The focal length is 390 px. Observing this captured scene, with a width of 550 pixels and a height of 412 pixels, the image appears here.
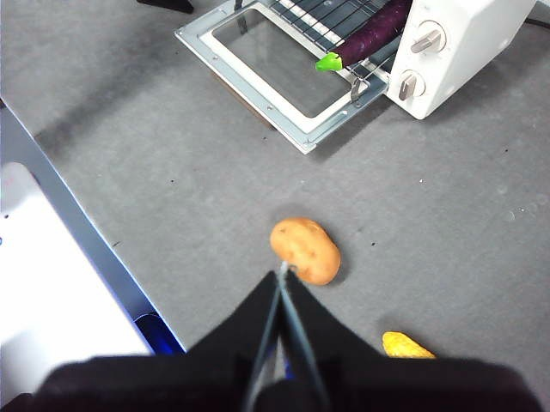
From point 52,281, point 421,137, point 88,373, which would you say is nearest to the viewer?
point 88,373

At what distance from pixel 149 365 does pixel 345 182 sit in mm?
490

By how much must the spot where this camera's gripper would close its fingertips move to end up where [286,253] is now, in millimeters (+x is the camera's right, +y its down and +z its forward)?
(5, 30, 310)

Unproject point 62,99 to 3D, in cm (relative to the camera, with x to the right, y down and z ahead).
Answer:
(-33.5, -16.1, 59.4)

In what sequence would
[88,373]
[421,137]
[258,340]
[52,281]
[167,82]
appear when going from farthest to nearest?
[167,82]
[421,137]
[52,281]
[258,340]
[88,373]

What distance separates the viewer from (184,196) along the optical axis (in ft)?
1.722

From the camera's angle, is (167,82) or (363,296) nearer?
(363,296)

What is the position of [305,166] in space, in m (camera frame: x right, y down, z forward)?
(0.033, -0.053, 0.543)

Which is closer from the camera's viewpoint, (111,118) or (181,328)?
(181,328)

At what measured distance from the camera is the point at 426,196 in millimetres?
519

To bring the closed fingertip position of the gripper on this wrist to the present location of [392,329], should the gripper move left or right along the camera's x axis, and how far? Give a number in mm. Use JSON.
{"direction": "right", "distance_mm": 128}

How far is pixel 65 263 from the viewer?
48.5 centimetres

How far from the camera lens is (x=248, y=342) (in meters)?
0.083

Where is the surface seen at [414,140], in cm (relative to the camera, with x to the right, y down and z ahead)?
(19.0, -9.2, 55.6)

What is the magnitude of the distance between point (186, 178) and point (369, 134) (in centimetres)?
26.9

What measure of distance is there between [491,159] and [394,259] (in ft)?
0.680

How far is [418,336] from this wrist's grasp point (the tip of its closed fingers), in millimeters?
372

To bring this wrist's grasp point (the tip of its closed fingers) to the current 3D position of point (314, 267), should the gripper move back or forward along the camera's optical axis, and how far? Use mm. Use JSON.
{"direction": "forward", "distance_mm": 301}

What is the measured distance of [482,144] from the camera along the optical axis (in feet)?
1.802

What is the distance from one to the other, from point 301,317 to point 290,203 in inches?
16.71

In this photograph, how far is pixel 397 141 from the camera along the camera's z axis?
55.6 centimetres

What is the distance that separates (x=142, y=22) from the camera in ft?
2.161

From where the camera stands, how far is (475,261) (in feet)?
1.579

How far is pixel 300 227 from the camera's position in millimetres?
451

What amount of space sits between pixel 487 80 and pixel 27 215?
0.685m

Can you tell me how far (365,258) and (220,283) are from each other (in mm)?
183

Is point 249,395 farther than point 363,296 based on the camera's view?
No
